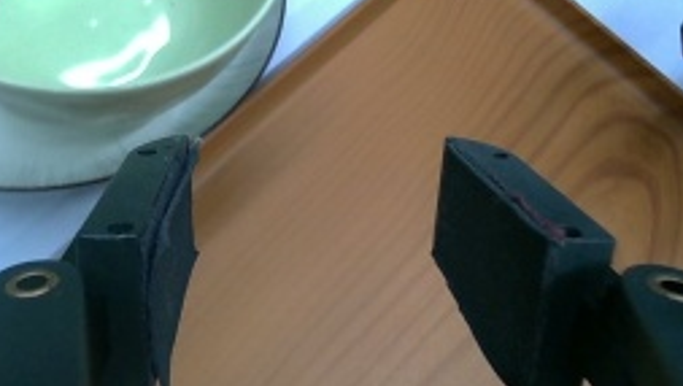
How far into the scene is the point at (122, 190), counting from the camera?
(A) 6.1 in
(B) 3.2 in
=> B
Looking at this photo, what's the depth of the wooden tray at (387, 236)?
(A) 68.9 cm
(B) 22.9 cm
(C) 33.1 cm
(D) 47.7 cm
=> B
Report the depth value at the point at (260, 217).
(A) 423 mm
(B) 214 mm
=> B
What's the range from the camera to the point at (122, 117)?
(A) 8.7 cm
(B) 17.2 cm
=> B
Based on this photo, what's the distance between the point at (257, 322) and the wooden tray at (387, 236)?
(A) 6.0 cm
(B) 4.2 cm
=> A
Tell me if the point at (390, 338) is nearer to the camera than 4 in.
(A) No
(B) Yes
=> A
